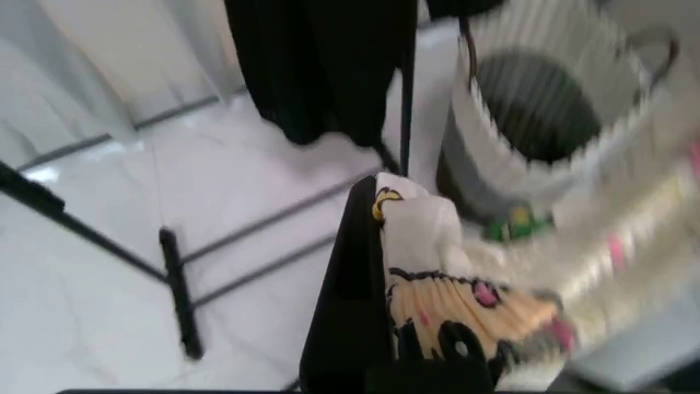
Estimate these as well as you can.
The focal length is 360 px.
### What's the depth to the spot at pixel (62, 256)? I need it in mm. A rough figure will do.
1075mm

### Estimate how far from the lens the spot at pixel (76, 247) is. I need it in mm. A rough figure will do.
1087mm

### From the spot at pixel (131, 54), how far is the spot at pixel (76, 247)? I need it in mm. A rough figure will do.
635mm

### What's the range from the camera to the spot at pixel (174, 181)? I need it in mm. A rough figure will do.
1183mm

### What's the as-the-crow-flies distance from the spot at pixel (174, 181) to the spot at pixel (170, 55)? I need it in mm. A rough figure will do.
421mm

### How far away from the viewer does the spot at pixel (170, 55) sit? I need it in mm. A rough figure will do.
1180mm

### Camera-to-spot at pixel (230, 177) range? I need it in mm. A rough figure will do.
1169mm

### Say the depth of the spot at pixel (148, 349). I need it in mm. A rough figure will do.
910mm

